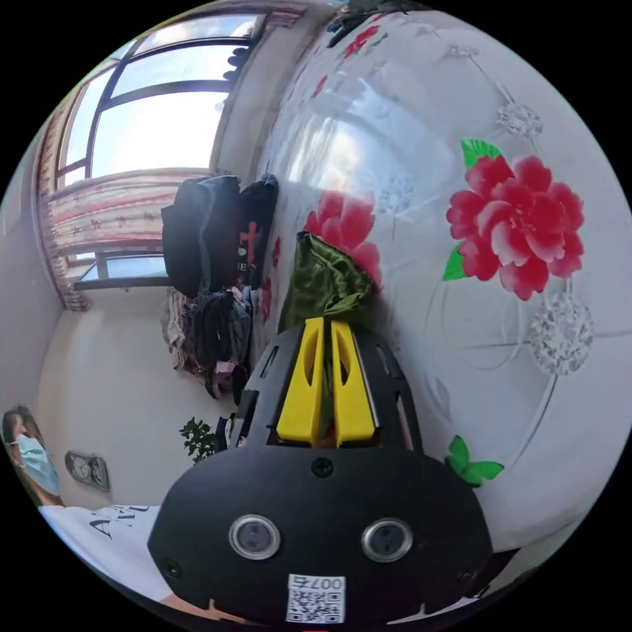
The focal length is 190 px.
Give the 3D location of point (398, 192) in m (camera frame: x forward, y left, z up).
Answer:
(0.141, -0.075, 0.114)

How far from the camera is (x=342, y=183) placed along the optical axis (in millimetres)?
225

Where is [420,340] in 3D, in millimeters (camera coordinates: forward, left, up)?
(131, -81, -19)

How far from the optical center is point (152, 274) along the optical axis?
1613mm

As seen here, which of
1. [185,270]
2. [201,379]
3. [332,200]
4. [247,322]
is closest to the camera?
[332,200]

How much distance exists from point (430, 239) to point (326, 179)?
0.236 meters

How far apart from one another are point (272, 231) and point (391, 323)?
0.613m

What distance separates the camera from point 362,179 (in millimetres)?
186

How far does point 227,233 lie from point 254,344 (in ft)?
1.820

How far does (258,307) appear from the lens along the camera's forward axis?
32.98 inches

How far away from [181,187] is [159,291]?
2.385 m

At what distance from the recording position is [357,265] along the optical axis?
19.3 cm

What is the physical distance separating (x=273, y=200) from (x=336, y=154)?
44.7 cm

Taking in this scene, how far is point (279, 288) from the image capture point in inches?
20.11

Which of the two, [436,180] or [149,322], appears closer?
[436,180]

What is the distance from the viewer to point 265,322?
69.4 cm

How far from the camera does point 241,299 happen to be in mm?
1076

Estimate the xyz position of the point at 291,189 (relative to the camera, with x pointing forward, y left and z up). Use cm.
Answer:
(45.0, 6.7, 35.1)

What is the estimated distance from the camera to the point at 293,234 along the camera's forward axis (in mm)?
416

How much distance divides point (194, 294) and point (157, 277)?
1.574 m

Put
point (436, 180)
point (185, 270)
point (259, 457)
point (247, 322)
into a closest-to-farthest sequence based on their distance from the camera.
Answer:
point (259, 457) → point (436, 180) → point (185, 270) → point (247, 322)

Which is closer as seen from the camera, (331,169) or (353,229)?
(353,229)

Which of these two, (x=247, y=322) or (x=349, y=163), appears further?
(x=247, y=322)
